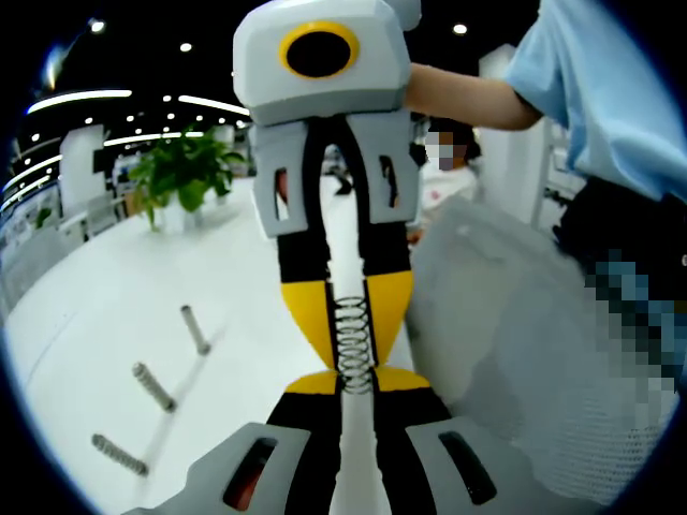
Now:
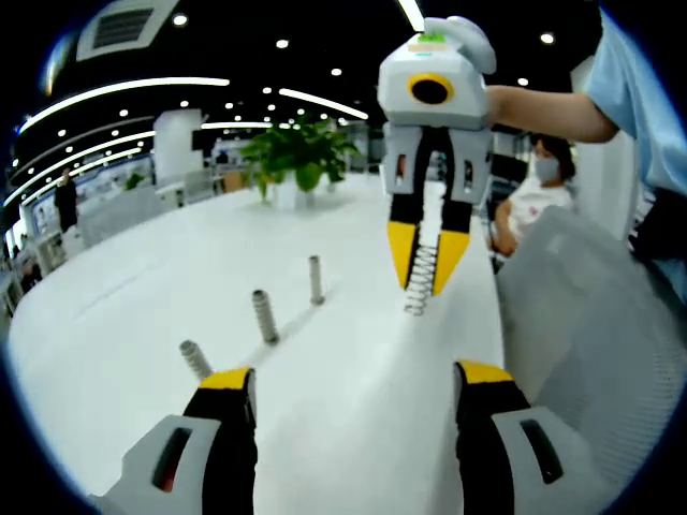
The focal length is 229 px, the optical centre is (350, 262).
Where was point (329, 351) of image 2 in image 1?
[225, 410]
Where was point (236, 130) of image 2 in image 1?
[137, 144]
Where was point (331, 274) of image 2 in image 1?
[217, 310]
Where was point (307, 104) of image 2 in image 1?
[205, 109]
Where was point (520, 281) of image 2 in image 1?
[425, 284]
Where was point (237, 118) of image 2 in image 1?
[138, 131]
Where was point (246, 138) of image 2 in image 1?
[145, 153]
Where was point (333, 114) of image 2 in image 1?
[231, 117]
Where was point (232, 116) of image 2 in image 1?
[133, 129]
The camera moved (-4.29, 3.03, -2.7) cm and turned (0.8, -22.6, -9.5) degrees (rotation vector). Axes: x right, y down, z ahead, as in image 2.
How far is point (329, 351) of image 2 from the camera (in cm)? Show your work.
Match in image 1: (225, 410)
Lens distortion: too large to triangulate
Depth ~ 20.0 cm
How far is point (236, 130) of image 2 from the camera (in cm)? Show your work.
Match in image 1: (137, 144)
Lens distortion: too large to triangulate
Depth ~ 441.6 cm
